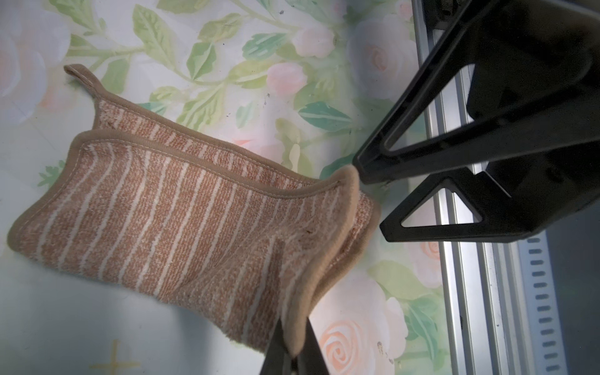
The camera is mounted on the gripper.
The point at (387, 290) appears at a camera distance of 7.6 inches.
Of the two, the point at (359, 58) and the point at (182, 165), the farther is the point at (359, 58).
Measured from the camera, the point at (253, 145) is 7.3 inches away.
